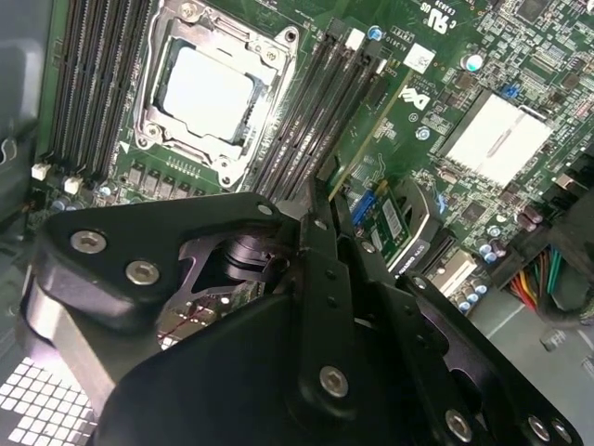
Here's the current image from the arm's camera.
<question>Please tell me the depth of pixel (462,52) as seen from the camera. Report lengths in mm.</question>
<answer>About 194 mm.</answer>
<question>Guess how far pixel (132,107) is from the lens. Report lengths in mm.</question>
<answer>About 217 mm.</answer>
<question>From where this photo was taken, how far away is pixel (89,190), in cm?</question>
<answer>About 24.2 cm.</answer>
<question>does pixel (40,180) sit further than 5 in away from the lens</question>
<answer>Yes.</answer>
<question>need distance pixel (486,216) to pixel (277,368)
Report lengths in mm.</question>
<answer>About 218 mm.</answer>
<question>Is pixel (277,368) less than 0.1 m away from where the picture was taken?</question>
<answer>Yes.</answer>
